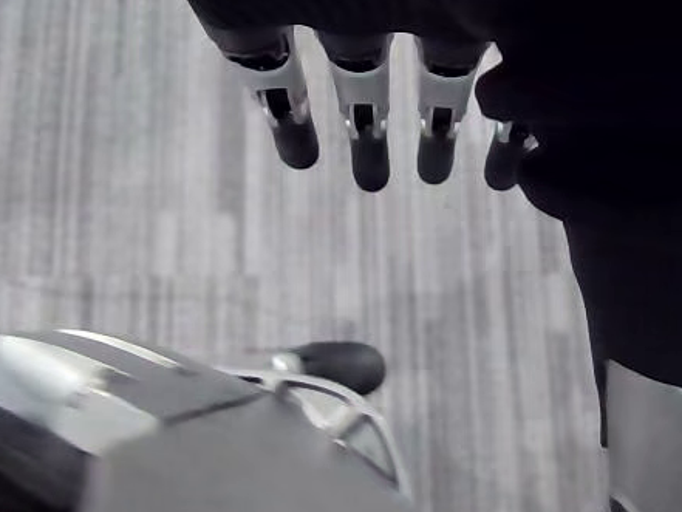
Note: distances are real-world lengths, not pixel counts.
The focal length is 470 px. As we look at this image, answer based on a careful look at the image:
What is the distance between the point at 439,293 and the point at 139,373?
483 mm

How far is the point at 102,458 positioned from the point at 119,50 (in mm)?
634

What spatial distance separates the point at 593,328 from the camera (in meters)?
0.082

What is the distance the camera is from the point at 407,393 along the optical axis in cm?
62.2

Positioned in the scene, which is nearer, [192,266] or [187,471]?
[187,471]

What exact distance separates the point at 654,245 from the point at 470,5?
42 mm

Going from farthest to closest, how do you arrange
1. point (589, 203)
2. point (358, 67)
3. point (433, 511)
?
point (433, 511) → point (358, 67) → point (589, 203)

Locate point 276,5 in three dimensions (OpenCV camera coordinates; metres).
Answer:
(-0.012, -0.046, 0.088)

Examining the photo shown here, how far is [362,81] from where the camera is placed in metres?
0.154

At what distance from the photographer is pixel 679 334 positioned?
6.6 cm

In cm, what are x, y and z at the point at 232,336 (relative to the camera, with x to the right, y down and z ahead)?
(-13.6, 10.3, 61.4)

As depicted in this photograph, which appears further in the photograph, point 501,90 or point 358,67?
point 358,67

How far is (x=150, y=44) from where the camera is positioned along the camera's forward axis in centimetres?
65.8

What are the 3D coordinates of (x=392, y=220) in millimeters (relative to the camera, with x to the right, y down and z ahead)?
(74, -50, 653)

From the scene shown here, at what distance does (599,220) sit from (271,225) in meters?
0.589

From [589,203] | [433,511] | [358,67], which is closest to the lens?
[589,203]

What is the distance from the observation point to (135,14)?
662mm

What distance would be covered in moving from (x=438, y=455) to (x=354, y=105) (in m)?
0.564

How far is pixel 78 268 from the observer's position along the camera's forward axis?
0.612m

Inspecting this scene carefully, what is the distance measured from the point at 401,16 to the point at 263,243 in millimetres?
563

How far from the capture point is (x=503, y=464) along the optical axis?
2.016 ft

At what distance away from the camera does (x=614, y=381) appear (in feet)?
0.268
